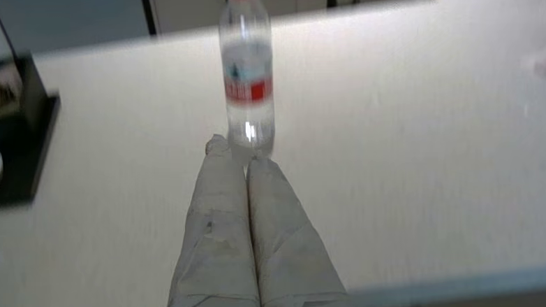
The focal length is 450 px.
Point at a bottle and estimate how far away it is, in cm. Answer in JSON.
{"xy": [248, 72], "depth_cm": 53.5}
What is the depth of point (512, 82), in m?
0.626
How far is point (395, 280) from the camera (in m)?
0.438
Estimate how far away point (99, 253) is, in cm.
50.6
